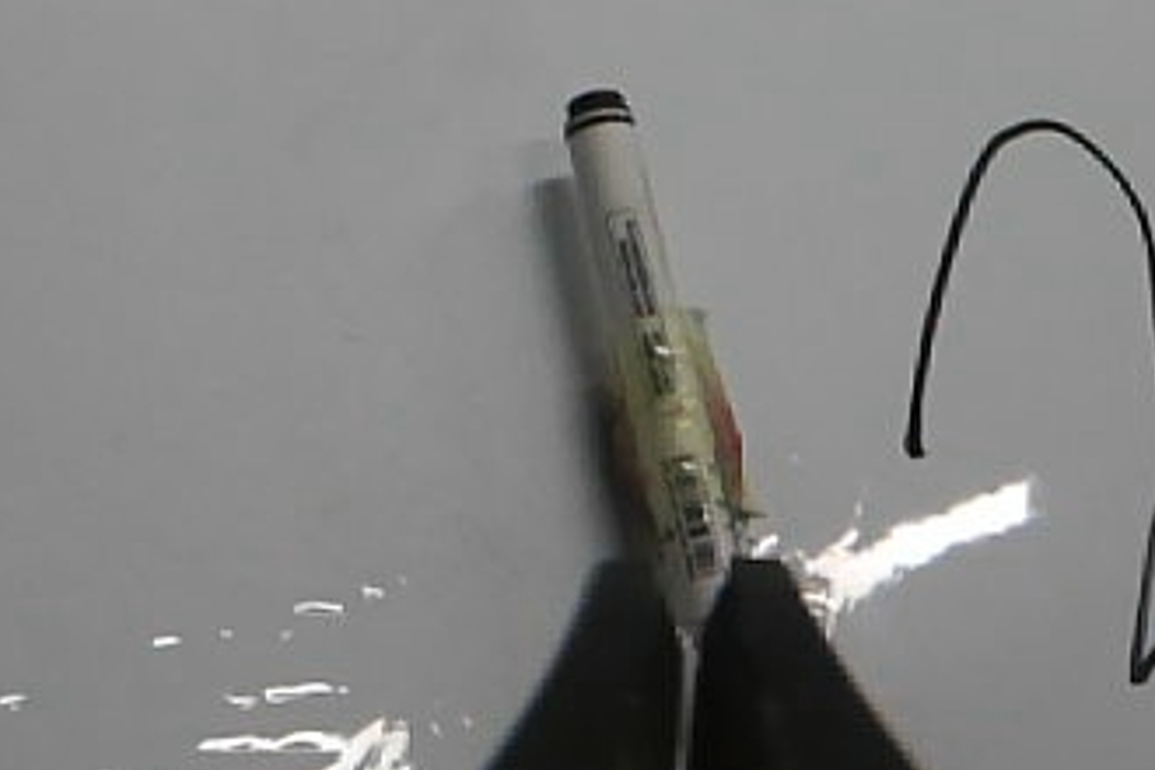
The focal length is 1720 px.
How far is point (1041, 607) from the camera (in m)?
0.40
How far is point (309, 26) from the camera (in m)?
0.37
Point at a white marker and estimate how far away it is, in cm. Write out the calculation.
Pixel: (666, 386)
Endpoints: (613, 367), (704, 344)
Size in the image = √((704 - 613)² + (367 - 344)²) = 94 px
Physical size ≈ 2.0 cm
Depth = focal length × physical size / size in the image = 1720 × 2.0 / 94 = 36.6 cm
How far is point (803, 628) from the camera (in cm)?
10.4
